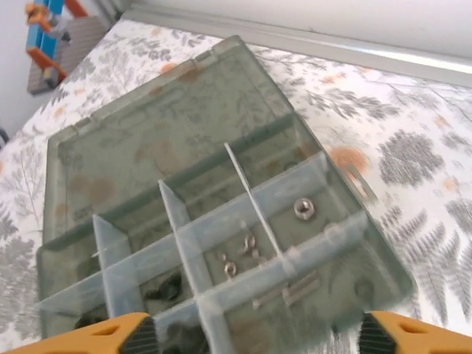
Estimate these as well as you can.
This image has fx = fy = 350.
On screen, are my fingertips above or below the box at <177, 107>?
below
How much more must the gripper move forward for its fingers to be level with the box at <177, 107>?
40.0 centimetres
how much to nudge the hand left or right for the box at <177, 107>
10.6 centimetres left
